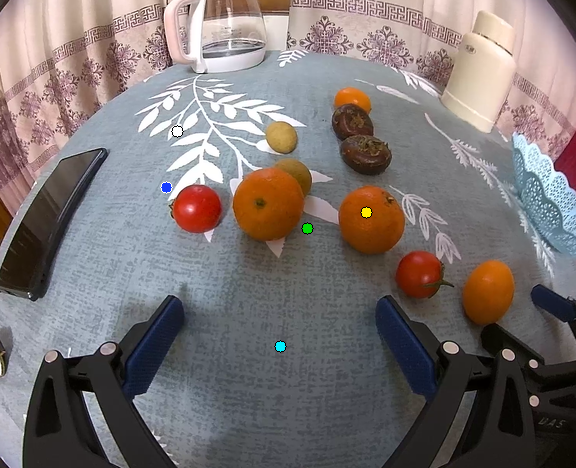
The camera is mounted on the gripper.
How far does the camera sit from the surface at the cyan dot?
~101 millimeters
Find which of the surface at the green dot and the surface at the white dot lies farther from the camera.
the surface at the white dot
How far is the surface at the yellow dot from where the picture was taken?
~119 millimeters
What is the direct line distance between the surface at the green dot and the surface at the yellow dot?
~39 millimeters
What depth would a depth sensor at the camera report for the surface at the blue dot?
~156 millimeters
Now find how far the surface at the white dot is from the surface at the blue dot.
~81 millimeters
